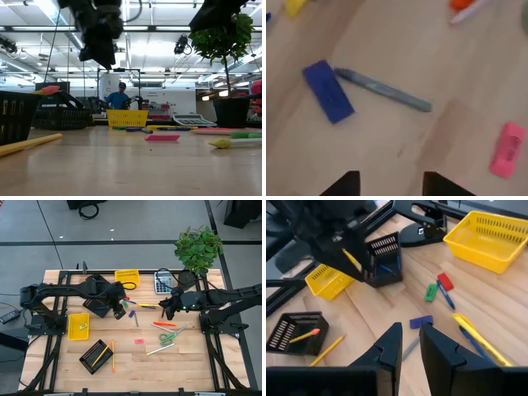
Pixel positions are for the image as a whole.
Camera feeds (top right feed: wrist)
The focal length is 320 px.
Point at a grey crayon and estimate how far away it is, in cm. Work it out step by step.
Location: (383, 92)
Edges: (334, 68), (432, 110)
Size in pixels = √((432 − 334)² + (110 − 68)²) = 107 px
Actual size ≈ 9.1 cm
Depth = focal length × actual size / size in pixels = 320 × 9.1 / 107 = 27.2 cm
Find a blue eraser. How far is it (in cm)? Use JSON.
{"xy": [328, 92], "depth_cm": 25.2}
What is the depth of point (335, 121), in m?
0.253
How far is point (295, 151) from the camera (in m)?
0.248
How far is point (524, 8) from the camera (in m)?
0.317
